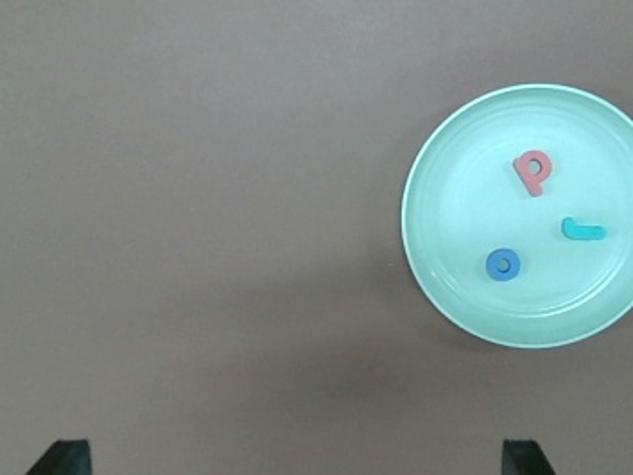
> What depth does the camera see the surface at <165, 181> at? (Unit: cm)
roughly 55.1 cm
> please estimate depth for the surface at <397, 36>
(Unit: cm)
roughly 51.7 cm
> What's the 3D distance the surface at <397, 36> to the surface at <164, 359>? (Unit: cm)
roughly 31.7 cm
> I want to know how far the surface at <287, 452> is from the camera. (Unit: cm)
roughly 58.0 cm
> please estimate depth for the surface at <474, 425>
(Unit: cm)
roughly 56.2 cm
